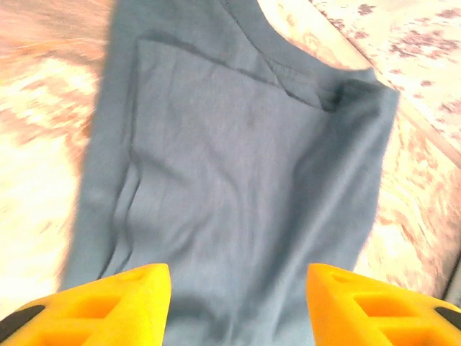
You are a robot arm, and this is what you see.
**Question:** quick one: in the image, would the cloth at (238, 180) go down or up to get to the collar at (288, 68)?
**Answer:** up

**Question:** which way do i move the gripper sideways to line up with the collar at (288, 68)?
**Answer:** right

